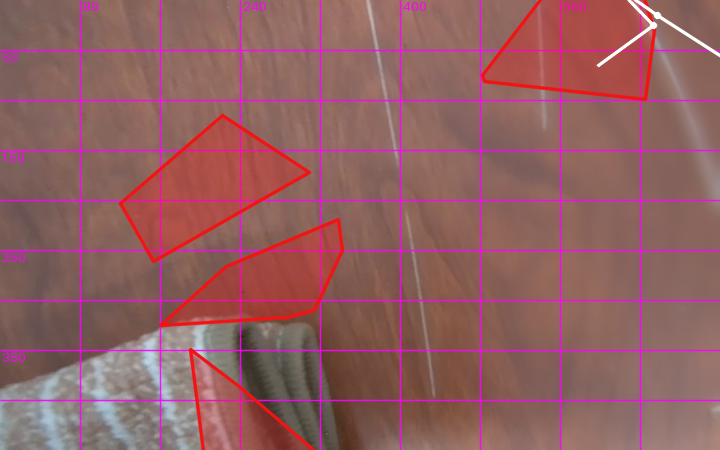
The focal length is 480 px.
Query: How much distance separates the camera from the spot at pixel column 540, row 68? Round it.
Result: 12 cm
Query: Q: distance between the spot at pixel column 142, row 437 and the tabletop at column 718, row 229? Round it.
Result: 15 cm
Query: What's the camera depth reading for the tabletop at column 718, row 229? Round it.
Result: 11 cm
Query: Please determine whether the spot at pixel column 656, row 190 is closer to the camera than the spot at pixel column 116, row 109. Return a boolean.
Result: true
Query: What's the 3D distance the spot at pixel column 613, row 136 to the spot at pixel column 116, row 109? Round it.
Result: 14 cm
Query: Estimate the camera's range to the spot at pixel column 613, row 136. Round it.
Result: 12 cm
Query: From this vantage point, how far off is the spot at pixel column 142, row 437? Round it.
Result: 12 cm
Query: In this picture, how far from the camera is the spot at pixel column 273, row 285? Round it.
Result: 14 cm
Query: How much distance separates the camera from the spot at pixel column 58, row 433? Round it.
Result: 13 cm
